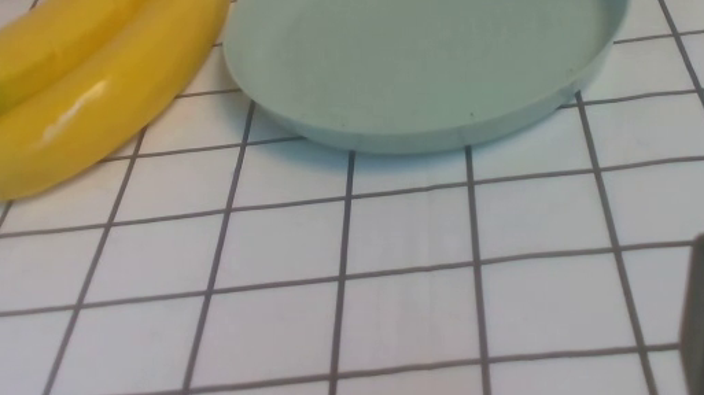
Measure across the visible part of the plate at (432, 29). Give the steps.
Real size ≈ 18.4 cm
Opposite edges: (226, 58), (627, 1)
Size in pixels = √((627 - 226)² + (58 - 1)²) = 405 px
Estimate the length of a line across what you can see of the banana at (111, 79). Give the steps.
Real size ≈ 3.7 cm
Opposite edges: (91, 56), (148, 121)
Size in pixels = √((148 - 91)² + (121 - 56)²) = 86 px
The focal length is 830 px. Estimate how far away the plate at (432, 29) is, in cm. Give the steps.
Distance = focal length × real size / size in pixels = 830 × 18.4 / 405 = 37.7 cm
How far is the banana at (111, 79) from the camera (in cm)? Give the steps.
Distance = focal length × real size / size in pixels = 830 × 3.7 / 86 = 35.7 cm
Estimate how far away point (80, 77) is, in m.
0.350
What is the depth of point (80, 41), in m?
0.380
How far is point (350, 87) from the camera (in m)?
0.374
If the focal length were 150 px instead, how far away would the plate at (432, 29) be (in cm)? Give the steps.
Distance = focal length × real size / size in pixels = 150 × 18.4 / 405 = 6.8 cm
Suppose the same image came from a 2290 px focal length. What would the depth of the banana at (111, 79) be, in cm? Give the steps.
Distance = focal length × real size / size in pixels = 2290 × 3.7 / 86 = 98.5 cm
